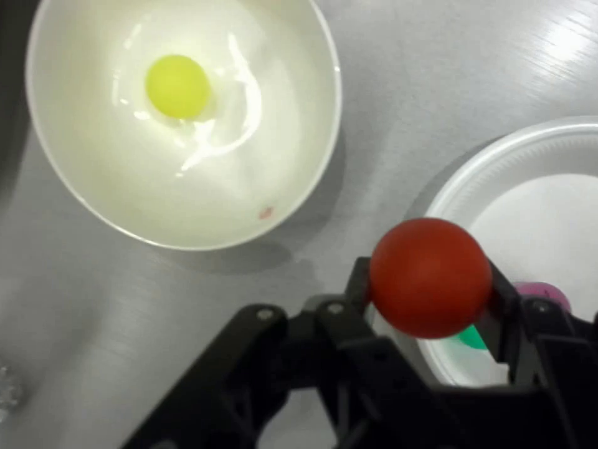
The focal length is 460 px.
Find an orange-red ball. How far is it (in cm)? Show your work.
Pixel: (430, 277)
Edges: (370, 278), (492, 278)
Apparent size = 492 − 370 = 122 px
Real size ≈ 3.8 cm
Depth = focal length × real size / apparent size = 460 × 3.8 / 122 = 14.3 cm
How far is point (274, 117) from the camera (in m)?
0.317
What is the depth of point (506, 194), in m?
0.319
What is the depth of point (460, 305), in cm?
14.1
